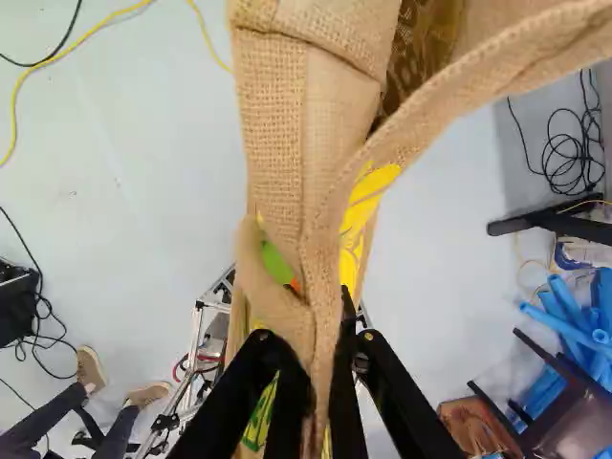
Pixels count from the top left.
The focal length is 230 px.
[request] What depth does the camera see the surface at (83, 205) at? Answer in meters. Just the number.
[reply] 1.10
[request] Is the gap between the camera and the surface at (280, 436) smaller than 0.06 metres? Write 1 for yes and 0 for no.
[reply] 0
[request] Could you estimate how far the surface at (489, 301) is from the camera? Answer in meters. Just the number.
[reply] 1.22
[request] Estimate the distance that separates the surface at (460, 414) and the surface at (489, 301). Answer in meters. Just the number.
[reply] 0.72
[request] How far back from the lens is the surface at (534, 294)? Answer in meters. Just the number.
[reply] 1.21
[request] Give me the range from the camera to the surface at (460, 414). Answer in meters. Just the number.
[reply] 1.34
